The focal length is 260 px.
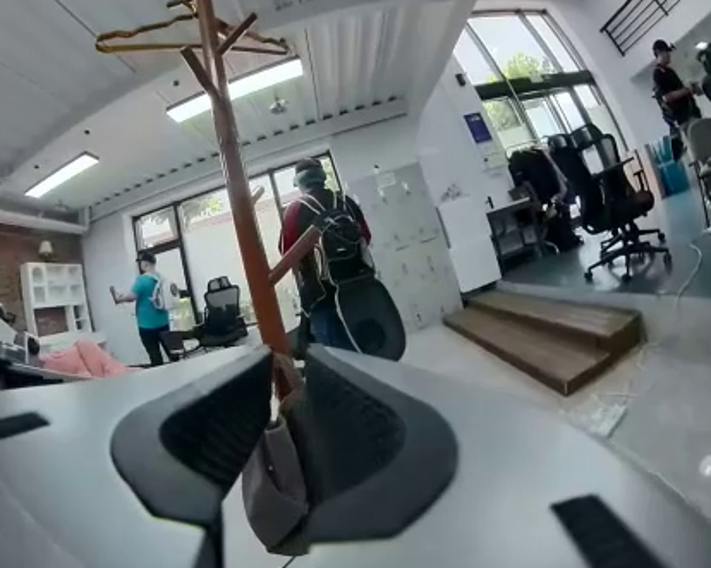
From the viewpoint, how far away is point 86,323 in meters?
2.808

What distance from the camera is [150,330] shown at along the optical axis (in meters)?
2.596

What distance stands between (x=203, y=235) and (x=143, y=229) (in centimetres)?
120.7

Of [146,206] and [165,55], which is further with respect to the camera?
[146,206]

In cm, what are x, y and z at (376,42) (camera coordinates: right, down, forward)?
(34.6, -226.7, 186.2)

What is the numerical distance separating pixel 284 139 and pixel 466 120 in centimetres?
262.3

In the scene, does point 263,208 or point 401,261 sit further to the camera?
point 263,208

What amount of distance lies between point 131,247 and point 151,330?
1.646 meters

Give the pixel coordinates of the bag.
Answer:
[272,483]

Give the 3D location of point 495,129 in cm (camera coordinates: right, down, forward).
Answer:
(215.8, -209.1, 328.0)

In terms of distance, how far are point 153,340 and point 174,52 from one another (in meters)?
3.175

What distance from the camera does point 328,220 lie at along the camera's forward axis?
136.6 cm

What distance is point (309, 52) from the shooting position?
1729 mm

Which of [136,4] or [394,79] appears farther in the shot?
[394,79]

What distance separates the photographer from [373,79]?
246.7 cm

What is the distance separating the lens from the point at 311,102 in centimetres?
253.0

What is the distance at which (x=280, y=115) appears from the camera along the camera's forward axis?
8.542 feet

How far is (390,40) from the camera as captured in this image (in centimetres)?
188.3
